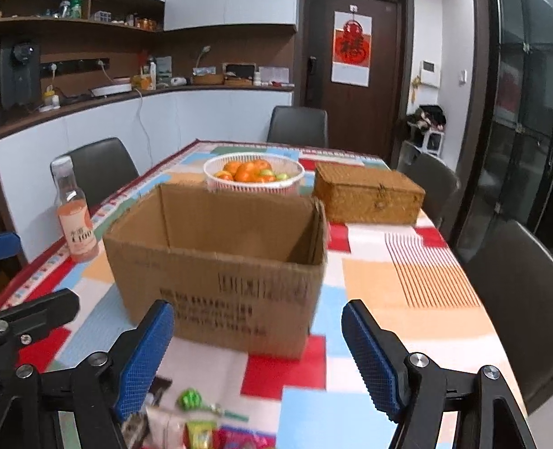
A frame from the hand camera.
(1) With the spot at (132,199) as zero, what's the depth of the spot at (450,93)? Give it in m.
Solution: 1.08 m
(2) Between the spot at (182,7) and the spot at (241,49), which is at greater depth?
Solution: the spot at (241,49)
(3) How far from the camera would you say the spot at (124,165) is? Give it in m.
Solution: 0.99 m
